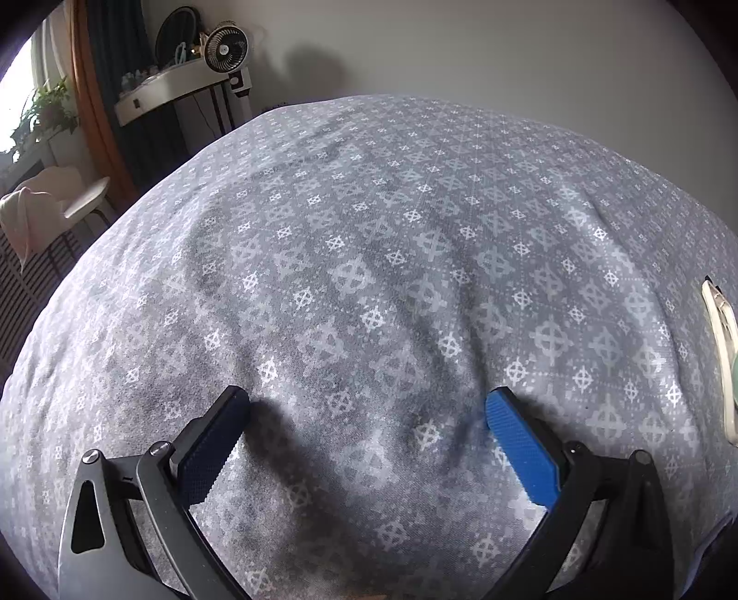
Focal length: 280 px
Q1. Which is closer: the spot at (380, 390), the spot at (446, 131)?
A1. spot at (380, 390)

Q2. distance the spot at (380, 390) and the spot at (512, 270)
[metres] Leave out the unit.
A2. 0.097

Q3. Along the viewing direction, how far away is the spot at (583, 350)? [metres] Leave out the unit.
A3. 0.105

